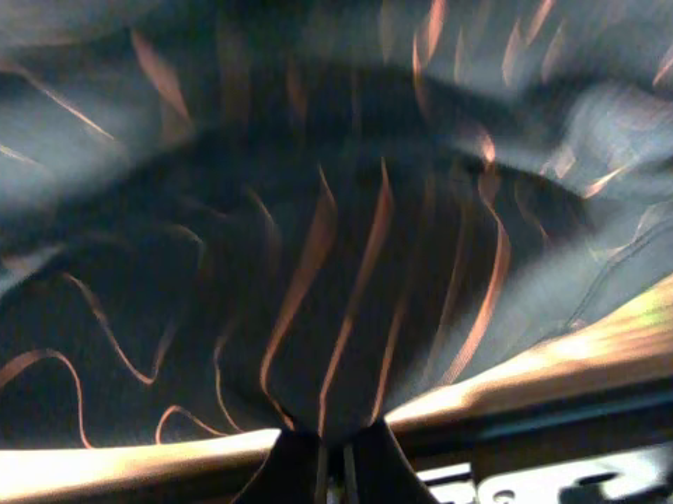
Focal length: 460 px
Question: Which of the point at (143, 128) and the point at (585, 380) is the camera farther from? Tell me briefly.
Answer: The point at (585, 380) sits farther back.

Question: How distant is the point at (585, 380) from the point at (640, 212)? Tell me briefly.
Answer: roughly 0.079m

Question: Please estimate how far the point at (595, 455) lies from the point at (299, 241). Tell me briefly.
Answer: Estimated: 0.141m.

Question: How far off is the point at (299, 241) from whoever took this picture? Tell me briefly.
Answer: It's about 0.148m away.

Question: Ranking the point at (640, 212) and the point at (257, 465) by distance from the camera, which comes out farther? Tell me briefly.
Answer: The point at (257, 465), I'd say.

Question: Give me the range from the camera to the point at (595, 455). Tell me briefly.
Answer: About 0.175m from the camera.

